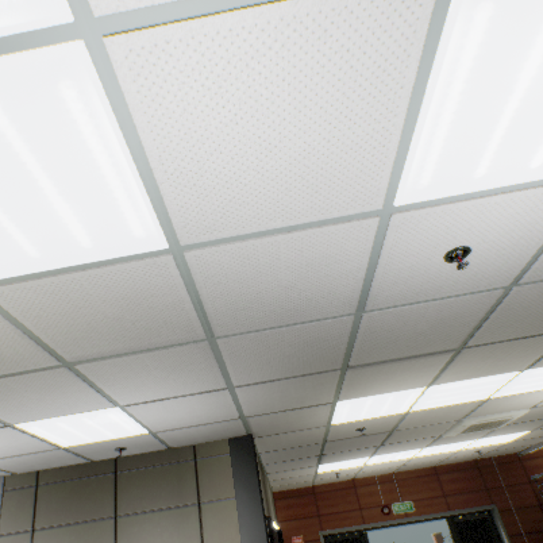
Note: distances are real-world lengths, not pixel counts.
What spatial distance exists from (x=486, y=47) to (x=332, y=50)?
509 millimetres

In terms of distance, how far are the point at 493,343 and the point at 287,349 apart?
191 centimetres

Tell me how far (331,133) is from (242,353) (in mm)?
1889

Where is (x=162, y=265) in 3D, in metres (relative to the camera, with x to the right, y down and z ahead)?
(-0.54, -0.02, 2.11)

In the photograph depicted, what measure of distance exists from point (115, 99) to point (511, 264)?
2390 millimetres

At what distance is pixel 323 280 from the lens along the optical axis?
2492mm

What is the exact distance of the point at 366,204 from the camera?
2027 mm

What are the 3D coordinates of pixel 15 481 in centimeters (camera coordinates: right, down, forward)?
(-321, 264, 494)

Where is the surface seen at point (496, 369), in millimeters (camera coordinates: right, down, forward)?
(2257, 1016, 4503)

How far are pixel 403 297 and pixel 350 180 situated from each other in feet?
4.01

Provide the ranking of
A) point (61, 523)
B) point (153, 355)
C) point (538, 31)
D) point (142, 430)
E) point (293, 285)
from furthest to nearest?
point (61, 523), point (142, 430), point (153, 355), point (293, 285), point (538, 31)

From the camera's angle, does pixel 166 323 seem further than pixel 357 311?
No

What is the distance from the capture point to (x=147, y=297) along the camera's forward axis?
231 cm

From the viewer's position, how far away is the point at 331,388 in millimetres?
4158

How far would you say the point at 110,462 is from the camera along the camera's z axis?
5038mm

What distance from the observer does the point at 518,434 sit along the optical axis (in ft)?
27.1

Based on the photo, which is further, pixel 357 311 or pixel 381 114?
pixel 357 311

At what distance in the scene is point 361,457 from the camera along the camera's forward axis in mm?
7839

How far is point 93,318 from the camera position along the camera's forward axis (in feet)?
7.81

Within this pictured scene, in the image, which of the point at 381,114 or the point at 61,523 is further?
the point at 61,523

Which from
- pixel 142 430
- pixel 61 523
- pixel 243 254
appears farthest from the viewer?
pixel 61 523

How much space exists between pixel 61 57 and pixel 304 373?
2999 mm

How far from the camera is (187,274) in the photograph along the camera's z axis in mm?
2231
